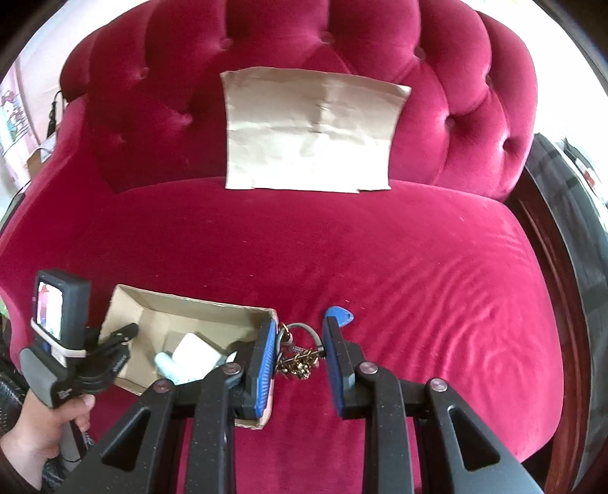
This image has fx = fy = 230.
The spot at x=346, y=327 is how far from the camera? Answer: 28.0 cm
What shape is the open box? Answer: Roughly rectangular
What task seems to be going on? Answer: Picking up a bunch of keys
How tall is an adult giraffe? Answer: An adult giraffe is usually about 4.3 to 5.5 metres tall.
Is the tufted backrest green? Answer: No, it's deep red
